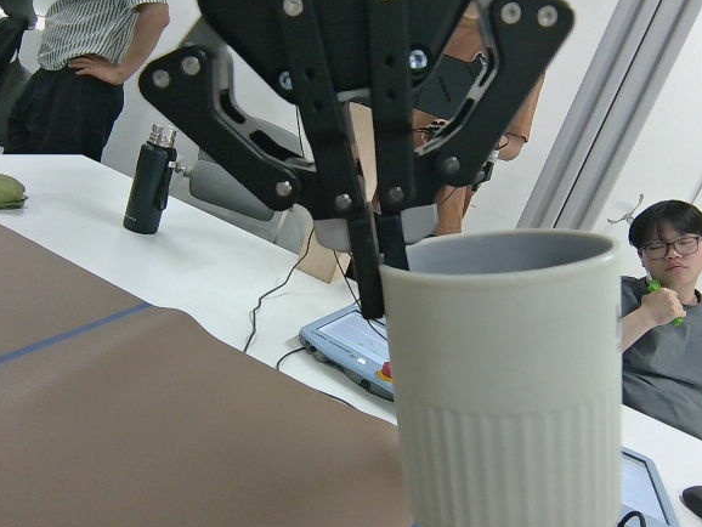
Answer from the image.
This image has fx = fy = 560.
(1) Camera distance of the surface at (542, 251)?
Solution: Looking through the camera, the surface at (542, 251) is about 8.1 inches away.
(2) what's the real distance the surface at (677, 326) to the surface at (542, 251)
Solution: The direct distance between the surface at (677, 326) and the surface at (542, 251) works out to 60.6 inches.
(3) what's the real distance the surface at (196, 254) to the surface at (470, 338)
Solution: The vector from the surface at (196, 254) to the surface at (470, 338) has a length of 42.7 inches.
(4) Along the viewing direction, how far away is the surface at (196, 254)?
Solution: From the viewpoint of this photo, the surface at (196, 254) is 46.4 inches away.
